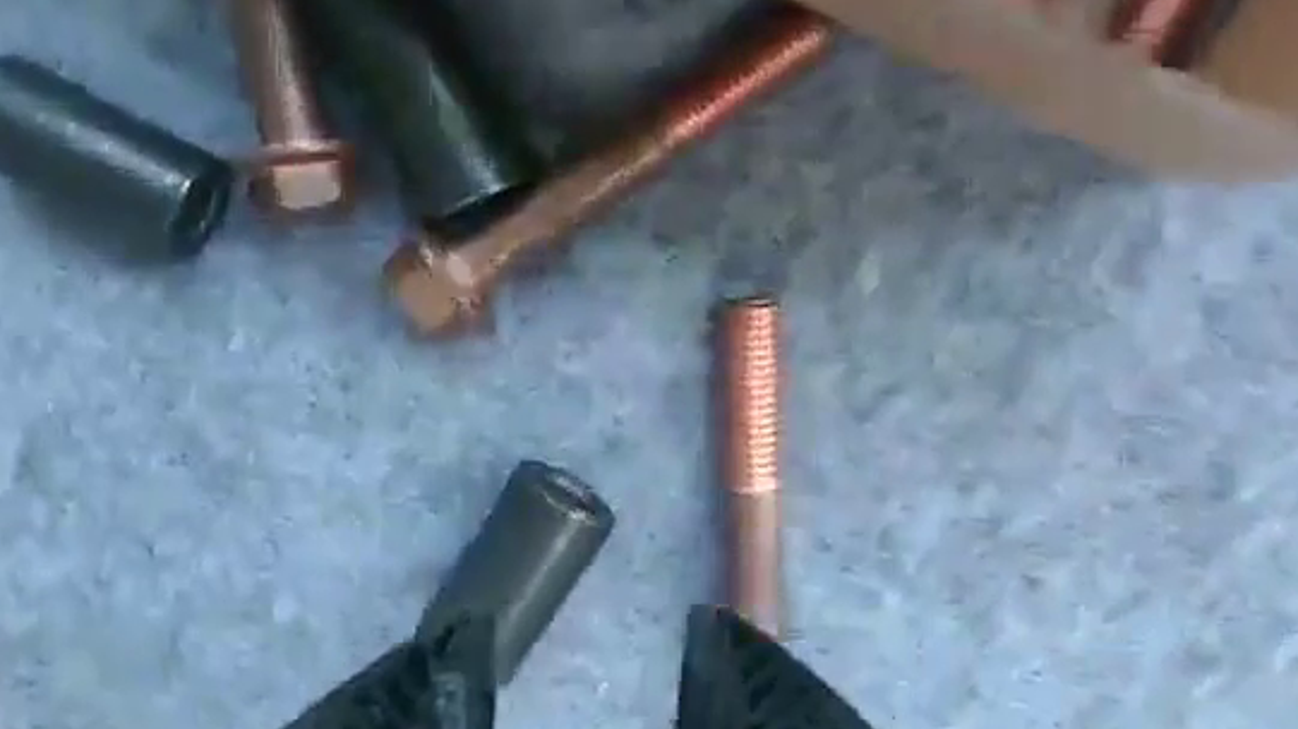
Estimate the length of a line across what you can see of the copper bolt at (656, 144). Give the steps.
Actual size ≈ 7.5 cm
Edges: (403, 309), (833, 29)
Apparent size = √((833 − 403)² + (309 − 29)²) = 513 px
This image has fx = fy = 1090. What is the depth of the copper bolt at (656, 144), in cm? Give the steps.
Depth = focal length × actual size ÷ apparent size = 1090 × 7.5 ÷ 513 = 15.9 cm
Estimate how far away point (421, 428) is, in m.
0.178
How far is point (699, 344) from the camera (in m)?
0.172
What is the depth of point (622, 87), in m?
0.163
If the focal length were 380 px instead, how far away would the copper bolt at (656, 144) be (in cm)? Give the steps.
Depth = focal length × actual size ÷ apparent size = 380 × 7.5 ÷ 513 = 5.6 cm
